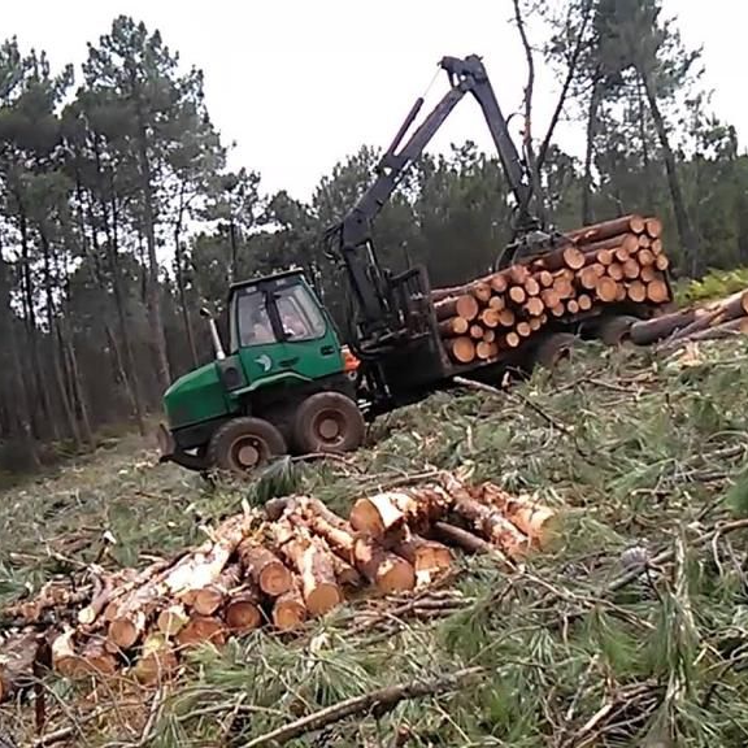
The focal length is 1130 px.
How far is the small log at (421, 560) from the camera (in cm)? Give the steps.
Endpoints: (410, 535), (436, 580)
True size ≈ 20.5 cm
Size in the image = sqrt((436 - 410)^2 + (580 - 535)^2) = 52 px
Depth = focal length * true size / size in the image = 1130 * 20.5 / 52 = 445.5 cm
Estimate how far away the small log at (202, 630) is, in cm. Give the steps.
Endpoints: (177, 633), (226, 633)
True size ≈ 18.1 cm
Size in the image = 226 - 177 = 49 px
Depth = focal length * true size / size in the image = 1130 * 18.1 / 49 = 417.4 cm
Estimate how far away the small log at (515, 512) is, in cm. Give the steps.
Endpoints: (474, 491), (547, 528)
True size ≈ 34.2 cm
Size in the image = sqrt((547 - 474)^2 + (528 - 491)^2) = 82 px
Depth = focal length * true size / size in the image = 1130 * 34.2 / 82 = 471.3 cm
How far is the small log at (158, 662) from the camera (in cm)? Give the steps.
Endpoints: (155, 632), (155, 683)
True size ≈ 18.0 cm
Size in the image = 683 - 632 = 51 px
Depth = focal length * true size / size in the image = 1130 * 18.0 / 51 = 398.8 cm
